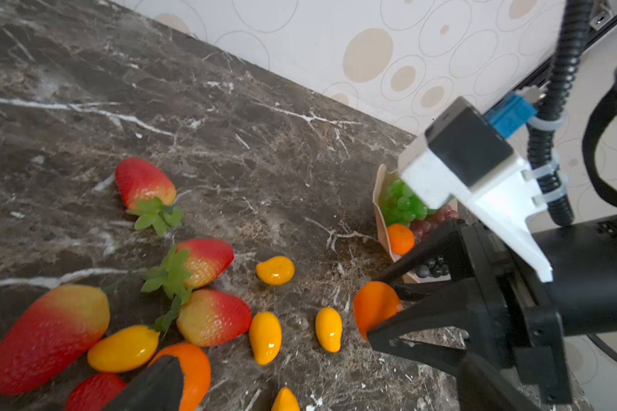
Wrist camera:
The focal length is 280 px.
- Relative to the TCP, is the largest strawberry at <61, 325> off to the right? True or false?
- False.
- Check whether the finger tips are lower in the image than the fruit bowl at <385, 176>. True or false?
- True.
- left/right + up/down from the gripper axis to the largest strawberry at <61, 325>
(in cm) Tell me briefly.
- Move 15.0 centimetres to the left and 4.4 centimetres down.
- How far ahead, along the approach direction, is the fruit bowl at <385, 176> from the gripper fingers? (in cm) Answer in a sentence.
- Moving straight along its axis, the tool tip reaches the level of the fruit bowl at <385, 176> after 34.6 centimetres.
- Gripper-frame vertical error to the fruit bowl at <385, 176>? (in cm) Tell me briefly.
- You'd move 6.3 centimetres down.
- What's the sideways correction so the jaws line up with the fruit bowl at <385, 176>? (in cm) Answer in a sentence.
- The sideways correction needed to align the end effector with the fruit bowl at <385, 176> is 10.7 centimetres to the right.
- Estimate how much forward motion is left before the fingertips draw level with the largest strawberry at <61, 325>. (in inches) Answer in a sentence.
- Along the gripper's pointing direction, the largest strawberry at <61, 325> lies ahead of the fingertips by 2.4 inches.
